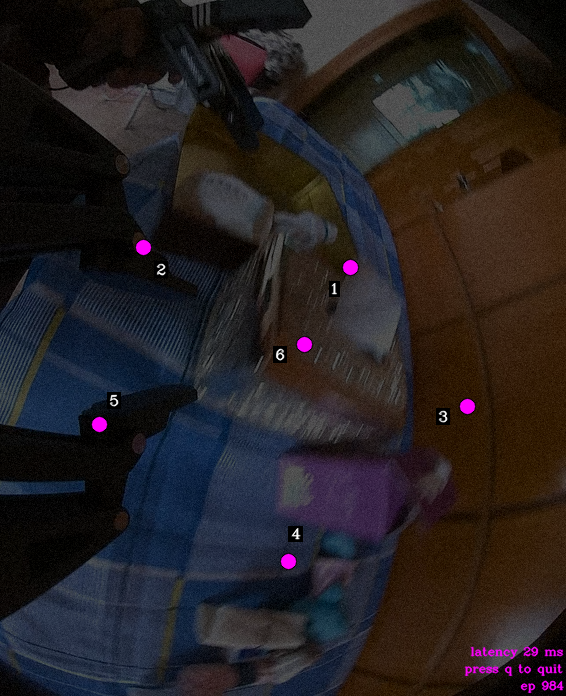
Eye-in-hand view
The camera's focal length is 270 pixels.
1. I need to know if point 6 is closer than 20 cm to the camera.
Yes
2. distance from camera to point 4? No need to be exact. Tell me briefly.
Close to 21 cm.
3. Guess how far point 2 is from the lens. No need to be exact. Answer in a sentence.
The camera is 8 cm from point 2.
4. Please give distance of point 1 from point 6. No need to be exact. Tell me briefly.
Roughly 8 cm.
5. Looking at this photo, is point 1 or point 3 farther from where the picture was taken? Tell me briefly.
Farther: point 3
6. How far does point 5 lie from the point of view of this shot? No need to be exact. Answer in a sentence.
It's roughly 6 cm from the lens.
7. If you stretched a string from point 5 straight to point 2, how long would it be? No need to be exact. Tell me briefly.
Roughly 6 cm.
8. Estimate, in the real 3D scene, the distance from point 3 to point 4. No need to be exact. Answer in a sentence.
I get 39 cm.
